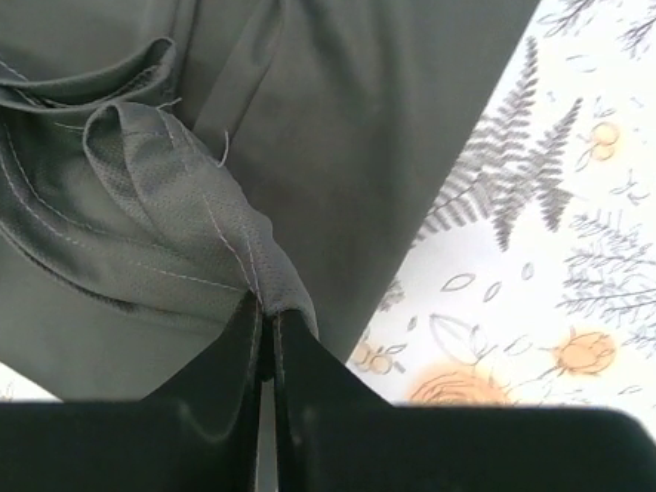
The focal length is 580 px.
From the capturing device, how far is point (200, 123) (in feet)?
0.760

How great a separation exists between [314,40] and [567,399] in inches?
6.76

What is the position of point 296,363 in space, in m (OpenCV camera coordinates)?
(-0.005, 0.019, 0.095)

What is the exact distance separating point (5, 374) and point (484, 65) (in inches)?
9.86

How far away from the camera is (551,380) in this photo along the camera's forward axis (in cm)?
23.8

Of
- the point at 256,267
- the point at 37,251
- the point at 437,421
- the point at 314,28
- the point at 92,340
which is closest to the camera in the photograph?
the point at 437,421

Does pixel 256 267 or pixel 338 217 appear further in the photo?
pixel 338 217

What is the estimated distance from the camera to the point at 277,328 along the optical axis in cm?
11.5

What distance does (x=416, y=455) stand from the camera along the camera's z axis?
0.108 ft

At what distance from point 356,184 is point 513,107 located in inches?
2.54

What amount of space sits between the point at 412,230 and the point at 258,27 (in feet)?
0.328

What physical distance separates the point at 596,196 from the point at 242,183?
0.135 meters

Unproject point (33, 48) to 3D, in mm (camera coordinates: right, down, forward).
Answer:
(-125, -84, 233)

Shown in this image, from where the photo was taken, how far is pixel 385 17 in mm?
218

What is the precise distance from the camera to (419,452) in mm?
33

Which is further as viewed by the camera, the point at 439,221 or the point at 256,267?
the point at 439,221

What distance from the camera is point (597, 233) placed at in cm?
22.6

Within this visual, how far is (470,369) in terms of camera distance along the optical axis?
0.241m

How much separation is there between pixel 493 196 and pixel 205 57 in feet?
0.411

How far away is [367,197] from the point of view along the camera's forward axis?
231 mm

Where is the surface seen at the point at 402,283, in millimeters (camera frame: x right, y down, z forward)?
(29, 15, 237)

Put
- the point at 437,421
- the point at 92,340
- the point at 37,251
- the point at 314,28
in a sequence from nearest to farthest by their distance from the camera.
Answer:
the point at 437,421 → the point at 37,251 → the point at 314,28 → the point at 92,340

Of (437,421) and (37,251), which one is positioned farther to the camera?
(37,251)
